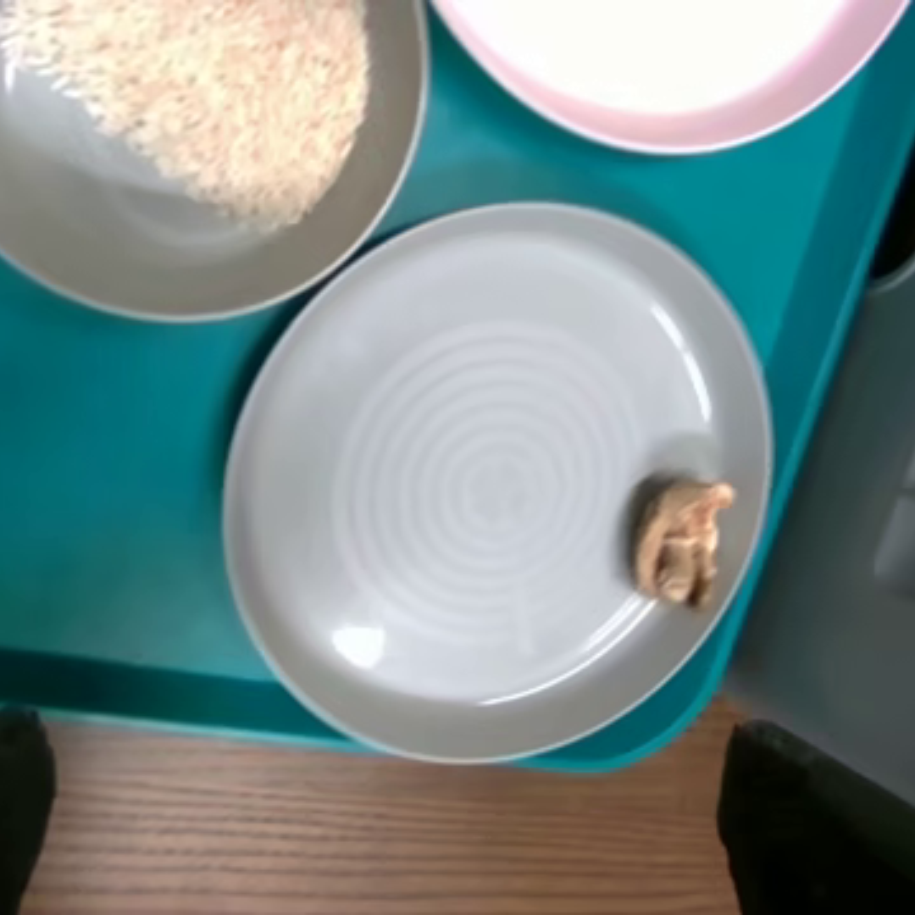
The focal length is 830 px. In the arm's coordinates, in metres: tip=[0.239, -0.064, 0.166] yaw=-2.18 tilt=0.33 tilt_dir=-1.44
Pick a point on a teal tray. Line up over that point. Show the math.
Teal tray: pixel (21, 580)
Where the gripper would land: (250, 448)
Gap right in the image ≈ -0.071 m
Gap up in the image ≈ -0.042 m
Image right, in the arm's axes = (cos(yaw), sin(yaw)) = (cos(-2.18), sin(-2.18)) = (-0.572, -0.820)
Image up, in the arm's axes = (-sin(yaw), cos(yaw)) = (0.820, -0.572)
Move = gap right × image right + gap up × image up = -0.071 × (-0.572, -0.820) + (-0.042) × (0.820, -0.572) = (0.006, 0.082) m
New position = tip + move = (0.239, -0.064) + (0.006, 0.082) = (0.245, 0.018) m
Length of the move = √(0.006² + 0.082²) = 0.082 m
Lined up before moving (within 0.02 m)? 0.082 ≥ 0.02, so no
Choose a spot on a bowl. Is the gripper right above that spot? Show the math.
Bowl: pixel (100, 230)
Where the gripper would land: (250, 448)
Gap right in the image ≈ -0.039 m
Gap up in the image ≈ 0.063 m
Image right, in the arm's axes = (cos(yaw), sin(yaw)) = (cos(-2.18), sin(-2.18)) = (-0.572, -0.820)
Image up, in the arm's axes = (-sin(yaw), cos(yaw)) = (0.820, -0.572)
Move = gap right × image right + gap up × image up = -0.039 × (-0.572, -0.820) + 0.063 × (0.820, -0.572) = (0.074, -0.004) m
New position = tip + move = (0.239, -0.064) + (0.074, -0.004) = (0.313, -0.068) m
Length of the move = √(0.074² + (-0.004)²) = 0.074 m
Lined up (within 0.02 m)? 0.074 ≥ 0.02, so no
